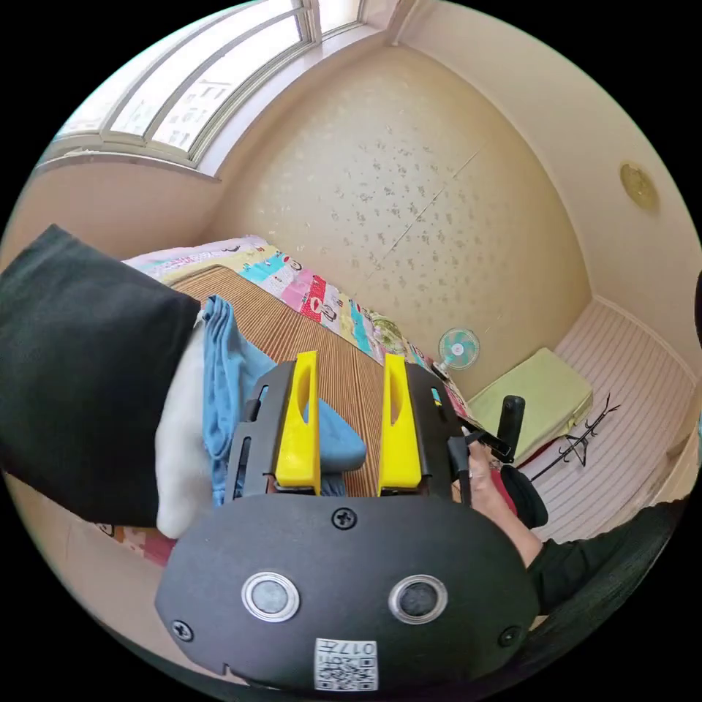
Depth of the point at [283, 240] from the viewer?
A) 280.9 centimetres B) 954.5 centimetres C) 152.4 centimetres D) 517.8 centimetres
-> C
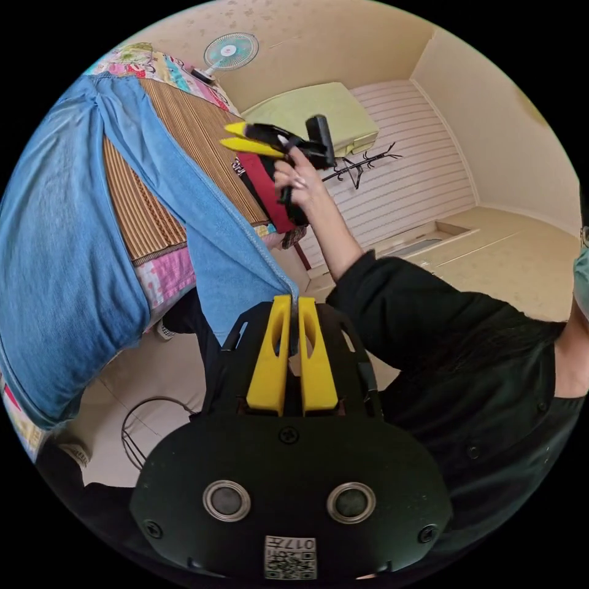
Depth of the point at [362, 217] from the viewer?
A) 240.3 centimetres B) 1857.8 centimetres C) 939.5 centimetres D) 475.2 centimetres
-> A
